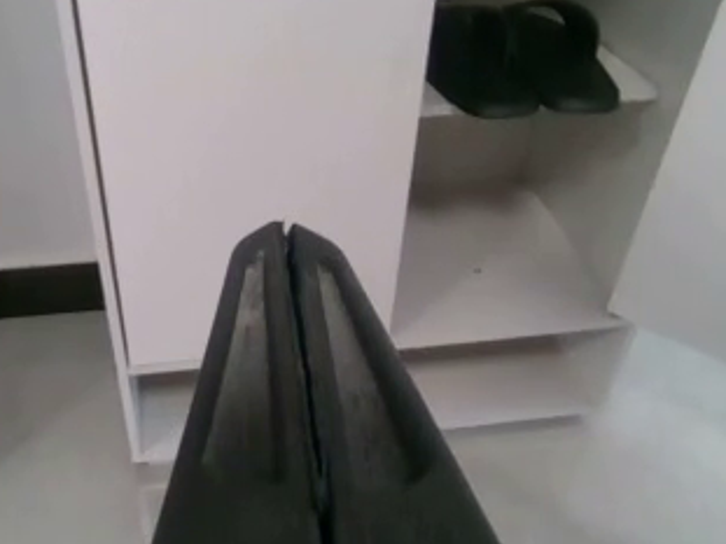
Q: With the point at (x=208, y=115) as zero, what's the depth of the point at (x=545, y=115)? Roughly is fine. Tell me briefly.
A: 38 centimetres behind.
Q: Tell me the distance from the viewpoint to the point at (x=124, y=461). Roughly is fine. Tell me briefly.
A: Close to 80 centimetres.
Q: How far does the camera sit from the point at (x=129, y=440)? Roughly is fine. Tell me briefly.
A: The depth is 83 centimetres.
Q: What's the spatial distance between the point at (x=486, y=215) and the point at (x=129, y=440)? Roughly is fine. Tell me briefly.
A: Roughly 50 centimetres in a straight line.
Q: How much distance separates the camera from the point at (x=486, y=215)? Roughly is fine. Tell me briefly.
A: 96 centimetres from the camera.
Q: Check whether the distance from the camera to the point at (x=164, y=157) is below 79 centimetres.
A: Yep
Q: How far is the point at (x=59, y=155) from where the picture was taken? Roughly is fine. Tell me briefly.
A: Estimated at 87 centimetres.
